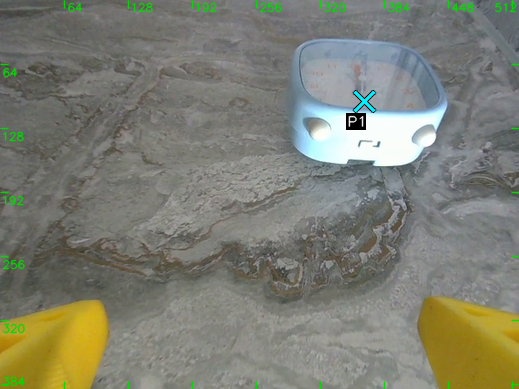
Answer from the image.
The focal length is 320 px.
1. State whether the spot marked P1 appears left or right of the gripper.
right
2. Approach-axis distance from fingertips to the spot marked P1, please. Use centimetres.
12.7
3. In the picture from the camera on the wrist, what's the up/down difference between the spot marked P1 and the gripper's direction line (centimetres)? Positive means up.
+4.1
